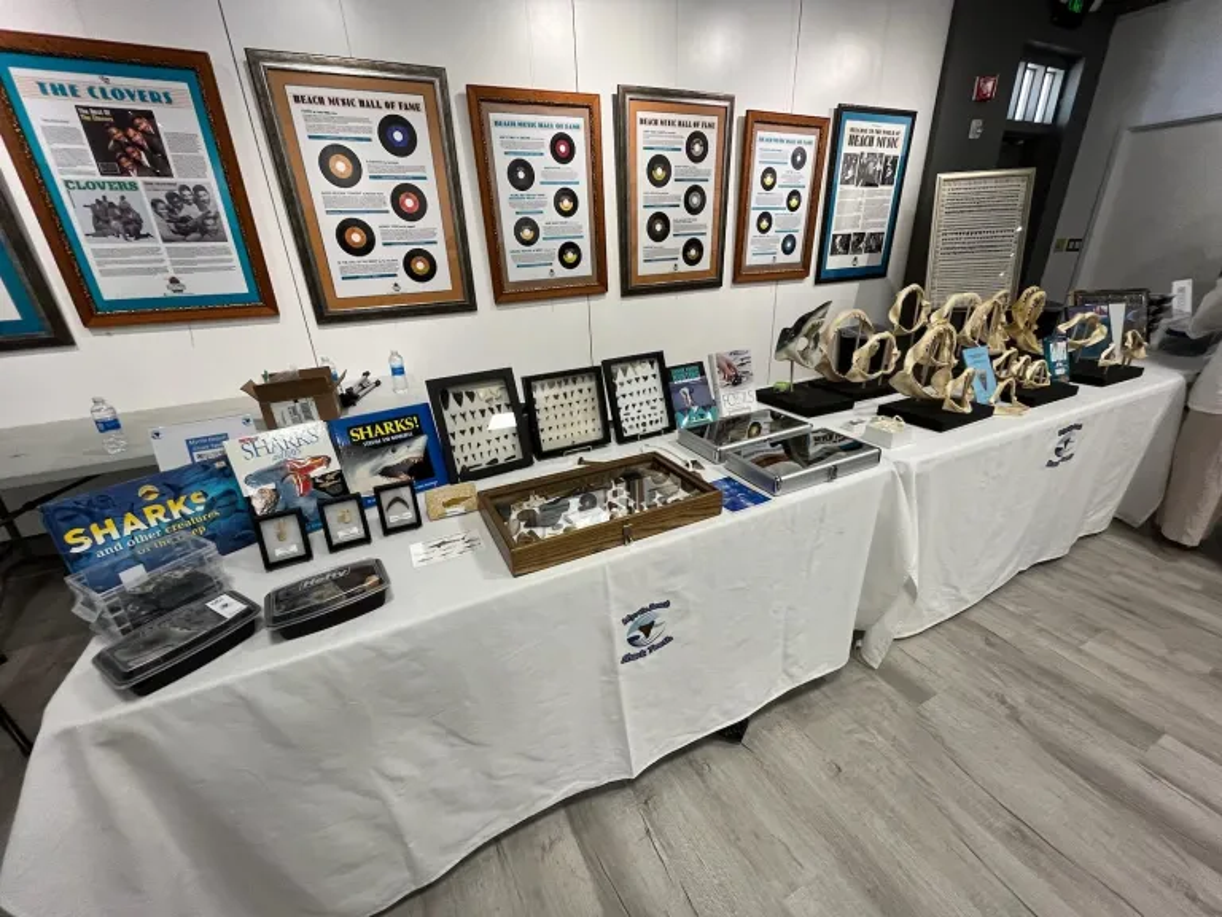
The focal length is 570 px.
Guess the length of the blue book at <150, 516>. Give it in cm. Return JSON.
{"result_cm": 35.0}
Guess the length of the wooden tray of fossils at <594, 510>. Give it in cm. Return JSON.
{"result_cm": 47.8}
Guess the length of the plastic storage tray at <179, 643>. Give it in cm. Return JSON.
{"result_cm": 26.2}
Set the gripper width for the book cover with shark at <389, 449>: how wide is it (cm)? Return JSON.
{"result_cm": 22.4}
